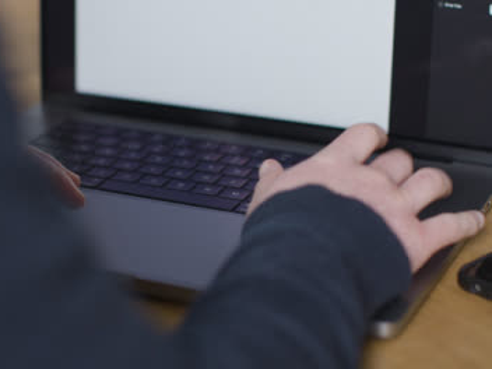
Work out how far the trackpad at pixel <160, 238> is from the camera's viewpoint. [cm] 89.4 cm
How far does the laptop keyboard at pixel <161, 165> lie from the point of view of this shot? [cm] 102.0 cm
